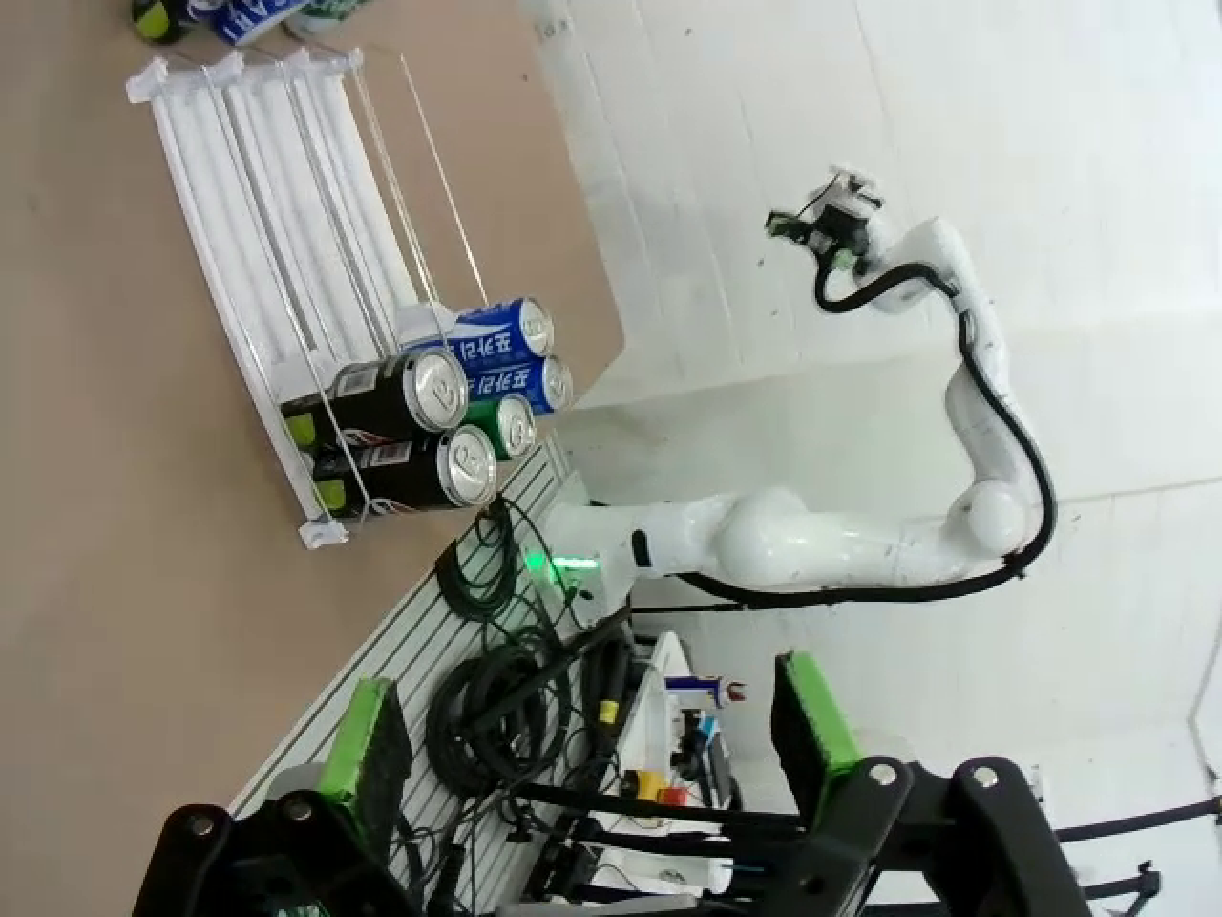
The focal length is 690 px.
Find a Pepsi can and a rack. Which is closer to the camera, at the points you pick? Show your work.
Pepsi can: pixel (510, 333), depth ≈ 54.8 cm
Rack: pixel (264, 132), depth ≈ 46.3 cm
Compare the depths: 46.3 < 54.8
Closer to the camera: rack
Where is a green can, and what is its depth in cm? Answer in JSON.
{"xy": [506, 419], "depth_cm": 51.2}
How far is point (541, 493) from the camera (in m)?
1.09
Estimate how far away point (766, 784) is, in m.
2.88
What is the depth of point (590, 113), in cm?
183.1
